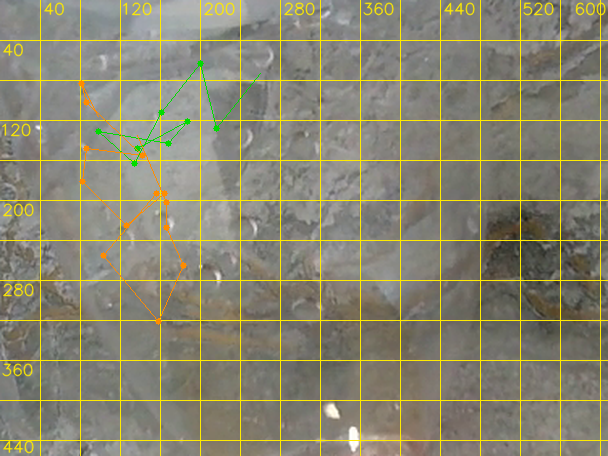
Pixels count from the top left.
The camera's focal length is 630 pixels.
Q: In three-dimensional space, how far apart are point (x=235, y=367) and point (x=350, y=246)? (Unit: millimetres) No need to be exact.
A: 35 millimeters
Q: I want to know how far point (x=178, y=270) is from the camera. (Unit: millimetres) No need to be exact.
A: 130 millimeters
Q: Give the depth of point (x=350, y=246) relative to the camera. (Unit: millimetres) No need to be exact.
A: 119 millimeters
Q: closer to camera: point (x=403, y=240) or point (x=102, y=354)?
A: point (x=403, y=240)
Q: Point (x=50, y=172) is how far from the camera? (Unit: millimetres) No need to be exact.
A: 139 millimeters
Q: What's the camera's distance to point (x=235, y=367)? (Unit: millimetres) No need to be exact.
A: 128 millimeters
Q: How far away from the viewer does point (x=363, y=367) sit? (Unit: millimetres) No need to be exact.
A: 120 millimeters
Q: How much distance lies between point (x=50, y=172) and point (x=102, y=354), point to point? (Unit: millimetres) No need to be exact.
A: 40 millimeters
